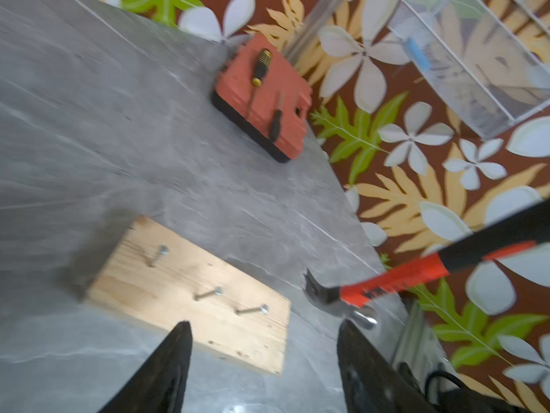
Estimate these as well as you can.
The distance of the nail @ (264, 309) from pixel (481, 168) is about 53.2 cm.
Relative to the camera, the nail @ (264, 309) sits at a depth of 25.4 cm.
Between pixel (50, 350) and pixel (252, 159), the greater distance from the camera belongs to pixel (252, 159).
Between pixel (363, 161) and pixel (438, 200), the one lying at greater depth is pixel (363, 161).
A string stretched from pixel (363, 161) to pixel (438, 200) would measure 19.4 cm.
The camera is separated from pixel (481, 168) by 49.9 cm.
